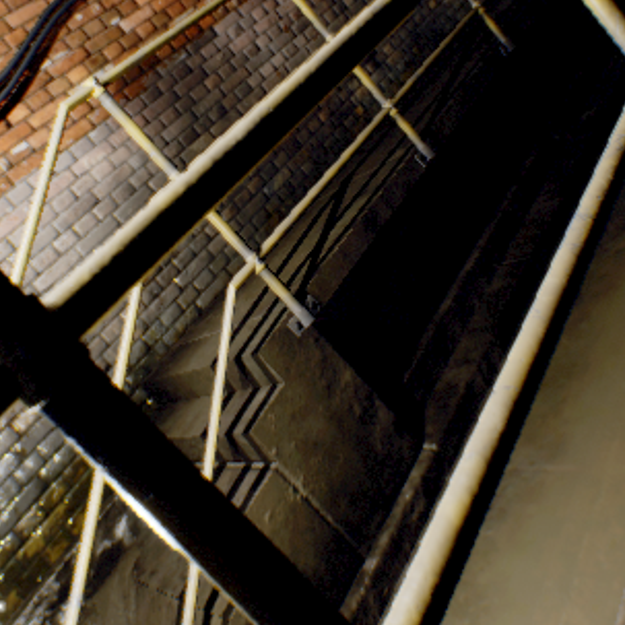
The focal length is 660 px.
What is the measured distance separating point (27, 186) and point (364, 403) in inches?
88.4

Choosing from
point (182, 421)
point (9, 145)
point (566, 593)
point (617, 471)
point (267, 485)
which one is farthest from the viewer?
point (9, 145)

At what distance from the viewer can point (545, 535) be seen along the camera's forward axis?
2463mm

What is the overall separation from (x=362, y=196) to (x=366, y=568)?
5.64 feet

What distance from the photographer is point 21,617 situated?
332cm

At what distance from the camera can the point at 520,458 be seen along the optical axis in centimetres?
281

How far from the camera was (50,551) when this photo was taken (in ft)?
11.6

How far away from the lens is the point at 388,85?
213 inches

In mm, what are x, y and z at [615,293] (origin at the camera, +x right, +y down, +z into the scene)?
(1385, -117, 3111)

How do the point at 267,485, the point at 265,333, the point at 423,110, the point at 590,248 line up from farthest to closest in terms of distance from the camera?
the point at 423,110 → the point at 265,333 → the point at 267,485 → the point at 590,248

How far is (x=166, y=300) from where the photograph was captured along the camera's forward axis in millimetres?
4033

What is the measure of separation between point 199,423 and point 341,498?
29.5 inches

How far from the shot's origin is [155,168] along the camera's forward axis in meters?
4.11

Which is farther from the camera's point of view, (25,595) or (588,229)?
(25,595)

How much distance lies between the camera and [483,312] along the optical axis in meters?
3.57

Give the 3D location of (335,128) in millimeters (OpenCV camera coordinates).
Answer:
(175, -1465, 5006)

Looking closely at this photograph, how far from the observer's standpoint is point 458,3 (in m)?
6.19

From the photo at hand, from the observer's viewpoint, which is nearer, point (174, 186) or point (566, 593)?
point (174, 186)

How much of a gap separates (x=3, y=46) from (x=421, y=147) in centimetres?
251

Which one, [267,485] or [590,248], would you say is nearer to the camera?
[590,248]

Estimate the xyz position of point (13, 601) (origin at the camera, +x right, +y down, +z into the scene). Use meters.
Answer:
(-1.42, 1.31, 3.41)

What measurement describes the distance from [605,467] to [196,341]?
206 centimetres

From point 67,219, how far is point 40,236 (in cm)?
18
